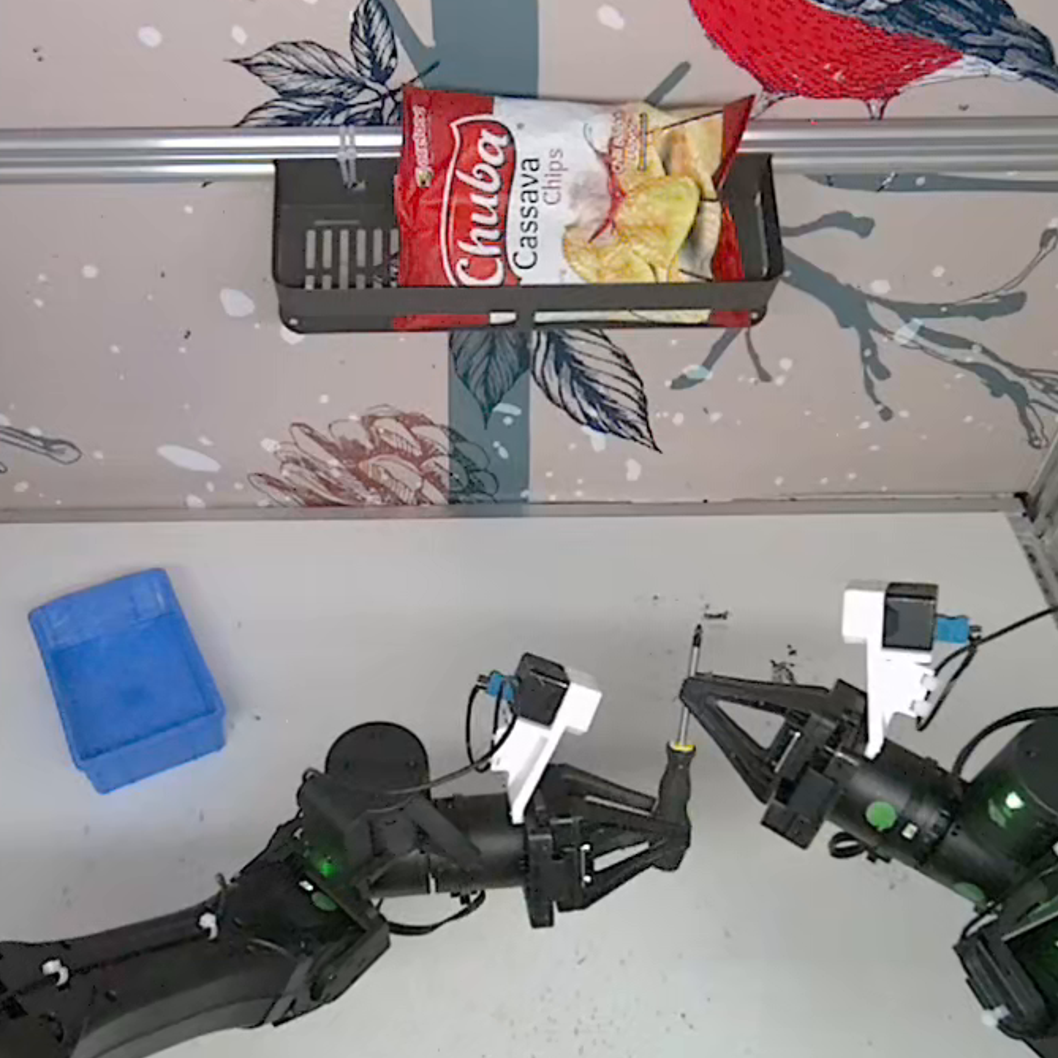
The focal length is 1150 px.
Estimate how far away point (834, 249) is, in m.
1.04
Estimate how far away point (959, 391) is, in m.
1.17
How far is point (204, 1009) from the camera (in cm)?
55.9
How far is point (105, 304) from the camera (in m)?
1.08
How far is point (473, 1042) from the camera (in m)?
0.88
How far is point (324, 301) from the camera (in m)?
0.94
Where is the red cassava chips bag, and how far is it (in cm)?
(491, 188), 88.7 cm
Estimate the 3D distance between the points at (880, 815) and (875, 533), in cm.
70.2
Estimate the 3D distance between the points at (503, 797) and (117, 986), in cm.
26.2
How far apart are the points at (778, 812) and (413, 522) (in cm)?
72.0
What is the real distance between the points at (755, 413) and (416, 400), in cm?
35.1
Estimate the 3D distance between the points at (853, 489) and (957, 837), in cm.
73.5
